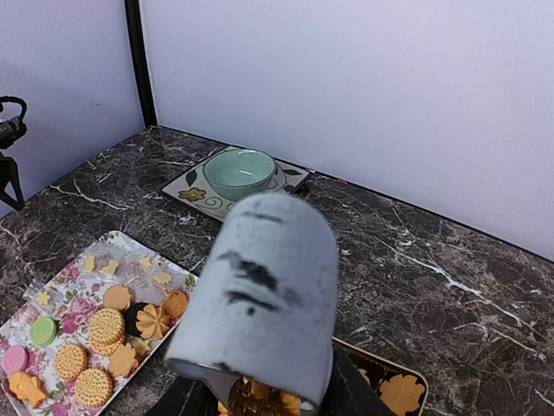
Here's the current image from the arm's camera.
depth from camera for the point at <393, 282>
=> 14.9 inches
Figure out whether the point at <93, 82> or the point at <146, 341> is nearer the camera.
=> The point at <146, 341>
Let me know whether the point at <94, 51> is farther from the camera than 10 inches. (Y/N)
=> Y
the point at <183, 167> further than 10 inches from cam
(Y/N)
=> Y
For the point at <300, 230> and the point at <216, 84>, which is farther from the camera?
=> The point at <216, 84>
